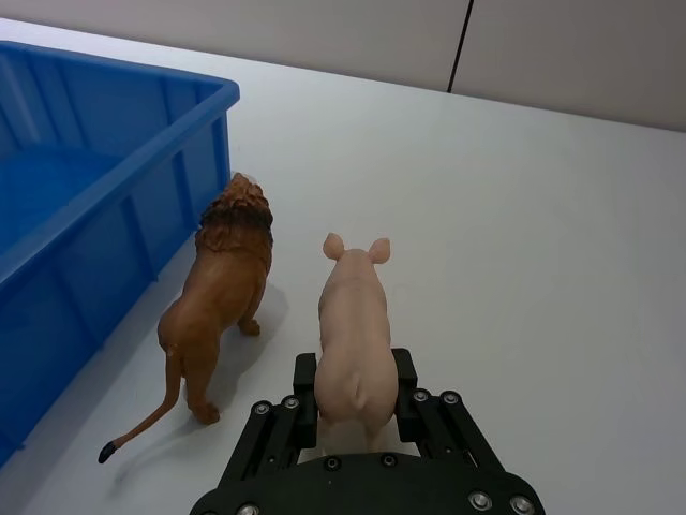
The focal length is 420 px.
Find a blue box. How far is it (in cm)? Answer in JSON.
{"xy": [108, 204], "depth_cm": 17.2}
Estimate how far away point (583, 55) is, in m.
0.45
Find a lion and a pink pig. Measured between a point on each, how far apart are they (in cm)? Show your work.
Lion: at (225, 289), depth: about 16.5 cm
Pink pig: at (353, 312), depth: about 16.2 cm
Gap in the image plane: about 5.1 cm
Depth gap = 16.5 - 16.2 = 0.3 cm
Total distance = sqrt(gap in the image plane^2 + depth gap^2) = sqrt(5.1^2 + 0.3^2) = 5.1 cm
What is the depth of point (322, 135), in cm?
38.4
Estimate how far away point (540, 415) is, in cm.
19.7
